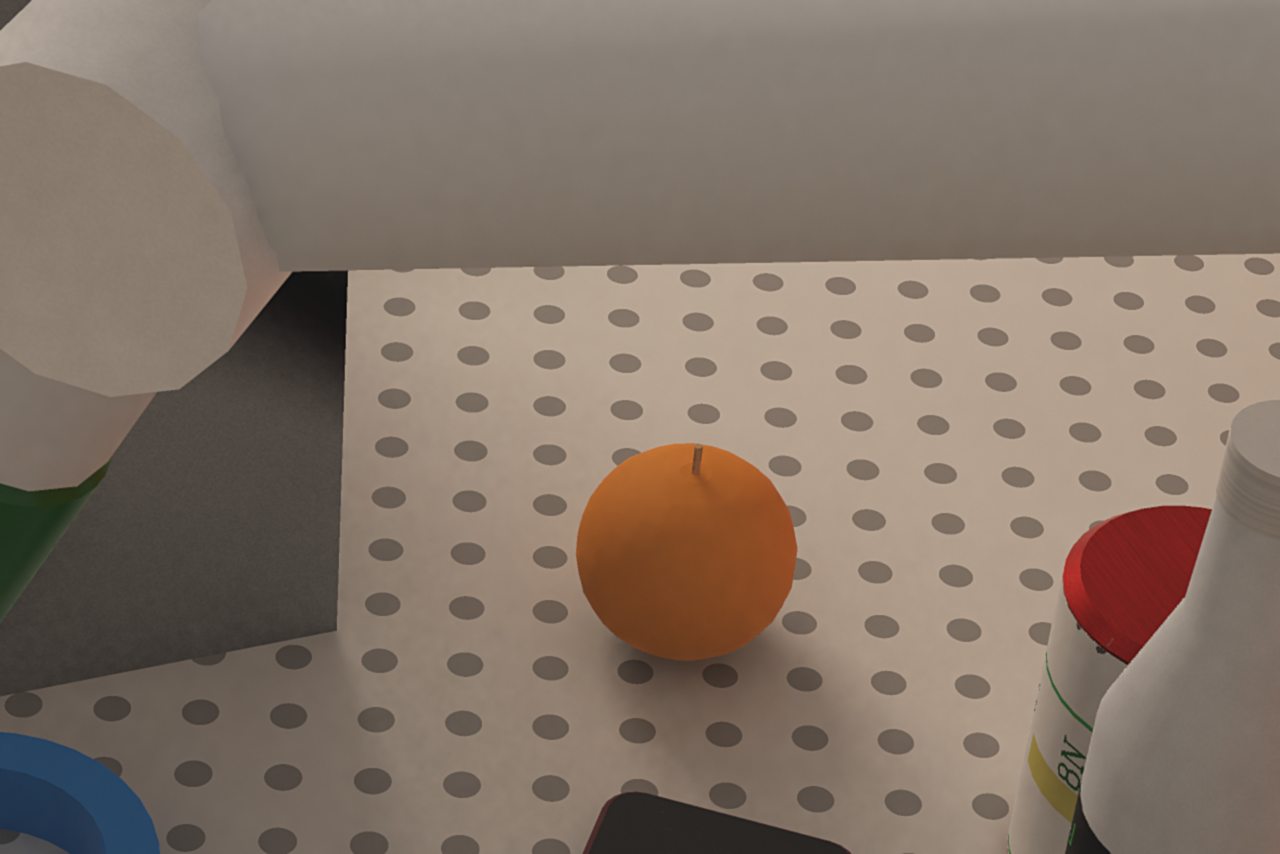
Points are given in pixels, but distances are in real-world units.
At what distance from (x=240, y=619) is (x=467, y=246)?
46.8cm

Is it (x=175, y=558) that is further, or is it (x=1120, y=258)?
(x=1120, y=258)

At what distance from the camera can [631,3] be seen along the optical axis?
521 mm

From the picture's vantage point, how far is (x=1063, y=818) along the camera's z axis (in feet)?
3.007

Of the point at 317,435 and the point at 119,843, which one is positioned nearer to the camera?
the point at 119,843

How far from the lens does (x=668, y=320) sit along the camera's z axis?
1155 millimetres

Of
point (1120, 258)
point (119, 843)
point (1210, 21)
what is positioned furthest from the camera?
point (1120, 258)

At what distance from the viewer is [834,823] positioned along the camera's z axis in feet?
3.172

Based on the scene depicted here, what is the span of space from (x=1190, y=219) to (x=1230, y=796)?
324mm

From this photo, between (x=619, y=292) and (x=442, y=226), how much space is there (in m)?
0.622

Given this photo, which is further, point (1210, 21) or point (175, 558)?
point (175, 558)

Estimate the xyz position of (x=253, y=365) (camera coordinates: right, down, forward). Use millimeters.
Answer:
(-109, -17, 940)

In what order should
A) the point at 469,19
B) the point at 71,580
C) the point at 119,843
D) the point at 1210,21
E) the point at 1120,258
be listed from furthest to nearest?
the point at 1120,258, the point at 71,580, the point at 119,843, the point at 469,19, the point at 1210,21

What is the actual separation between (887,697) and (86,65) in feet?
1.680

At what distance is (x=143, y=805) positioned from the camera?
917mm

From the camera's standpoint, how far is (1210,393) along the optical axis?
1147mm

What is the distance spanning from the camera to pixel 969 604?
1.049 meters

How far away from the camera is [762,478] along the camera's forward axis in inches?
39.43

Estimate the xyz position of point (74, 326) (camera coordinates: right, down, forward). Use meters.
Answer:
(-0.099, -0.018, 0.578)

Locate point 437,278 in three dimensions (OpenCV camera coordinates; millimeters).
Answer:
(-71, -52, 1163)

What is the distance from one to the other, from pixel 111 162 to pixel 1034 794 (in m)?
0.448

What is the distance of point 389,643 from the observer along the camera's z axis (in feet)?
3.322

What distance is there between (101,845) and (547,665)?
16.1 centimetres
